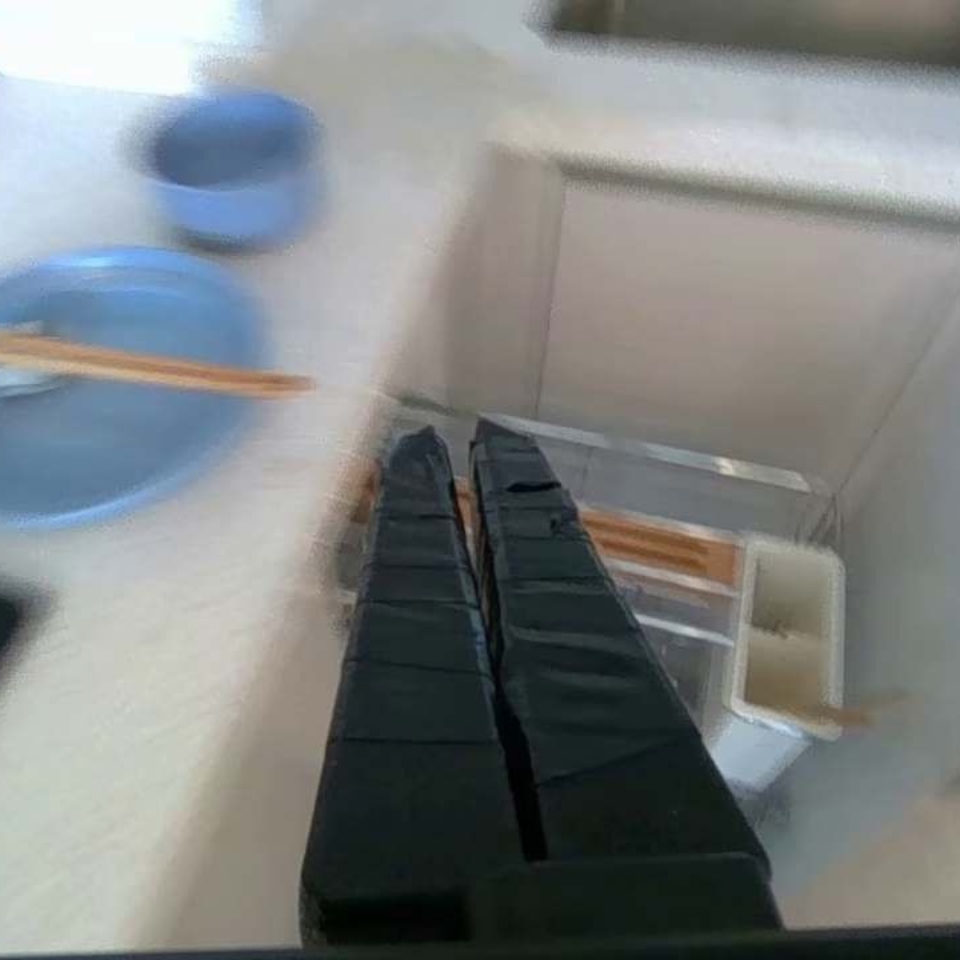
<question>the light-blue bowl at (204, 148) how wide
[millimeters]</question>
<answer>The light-blue bowl at (204, 148) is approximately 106 millimeters in width.</answer>
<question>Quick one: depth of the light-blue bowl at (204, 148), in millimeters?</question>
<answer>The camera is separated from the light-blue bowl at (204, 148) by 561 millimeters.</answer>
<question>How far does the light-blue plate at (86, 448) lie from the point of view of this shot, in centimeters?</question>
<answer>From the viewpoint of this photo, the light-blue plate at (86, 448) is 44.7 centimeters away.</answer>
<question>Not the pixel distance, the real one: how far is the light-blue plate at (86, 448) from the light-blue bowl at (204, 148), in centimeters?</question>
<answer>A straight line from the light-blue plate at (86, 448) to the light-blue bowl at (204, 148) would be 23.3 centimeters long.</answer>
